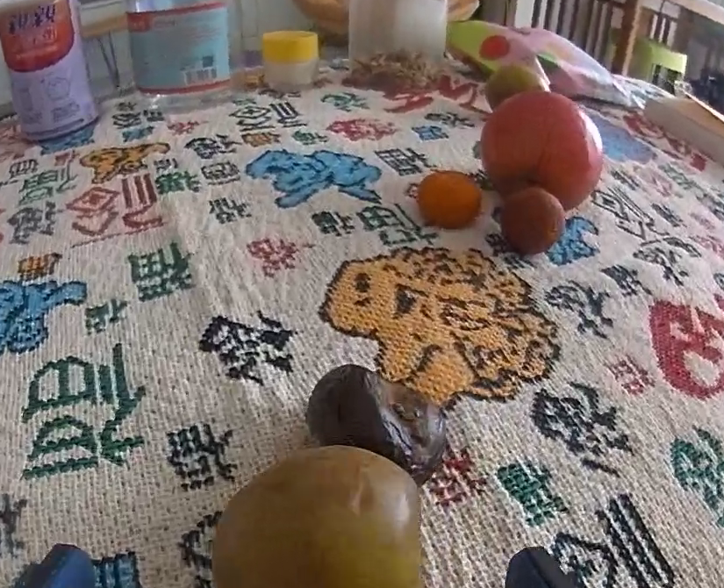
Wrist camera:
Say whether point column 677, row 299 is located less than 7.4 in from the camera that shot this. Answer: Nope.
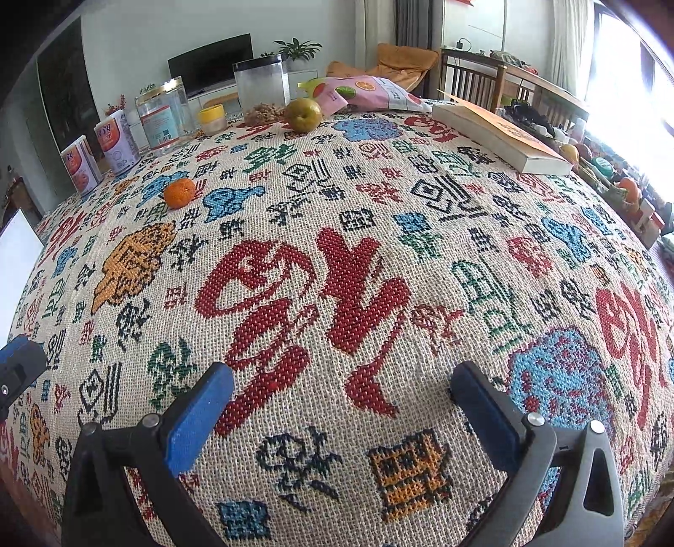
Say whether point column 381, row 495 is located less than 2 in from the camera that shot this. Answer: Nope.
